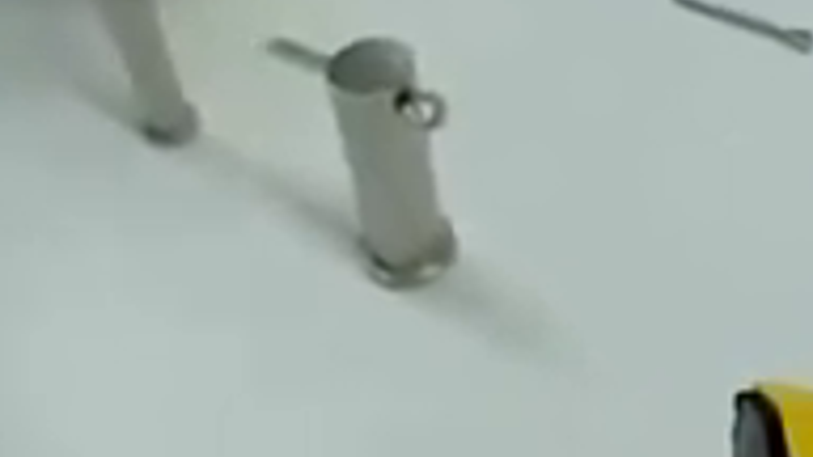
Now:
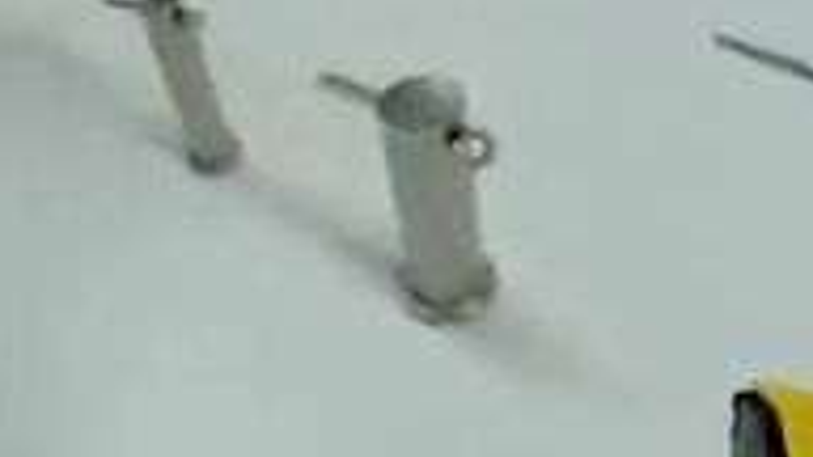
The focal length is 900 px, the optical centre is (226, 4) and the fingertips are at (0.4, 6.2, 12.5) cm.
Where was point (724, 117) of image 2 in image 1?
[684, 79]
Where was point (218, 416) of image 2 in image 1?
[182, 389]
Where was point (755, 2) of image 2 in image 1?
out of view
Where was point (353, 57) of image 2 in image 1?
[303, 21]
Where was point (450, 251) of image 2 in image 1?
[406, 215]
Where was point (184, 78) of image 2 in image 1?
[137, 48]
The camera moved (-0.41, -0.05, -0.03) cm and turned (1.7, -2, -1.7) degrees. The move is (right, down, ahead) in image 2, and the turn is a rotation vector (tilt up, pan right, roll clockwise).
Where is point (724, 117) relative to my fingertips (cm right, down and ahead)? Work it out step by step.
Same point in image 1: (684, 79)
Lens distortion: too large to triangulate
Depth by eye ≈ 23.8 cm
Right of the camera ≈ 14.9 cm
Down from the camera ≈ 3.4 cm
Offset = (right, down, depth) - fingertips = (14.9, 3.4, 23.8) - (0.4, 6.2, 12.5) = (14.5, -2.8, 11.3) cm
Between the fingers? no
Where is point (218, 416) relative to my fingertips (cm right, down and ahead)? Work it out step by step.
Same point in image 1: (182, 389)
Lens distortion: too large to triangulate
Depth by eye ≈ 20.4 cm
Right of the camera ≈ -0.2 cm
Down from the camera ≈ 10.1 cm
Offset = (right, down, depth) - fingertips = (-0.2, 10.1, 20.4) - (0.4, 6.2, 12.5) = (-0.6, 3.9, 7.9) cm
Between the fingers? no
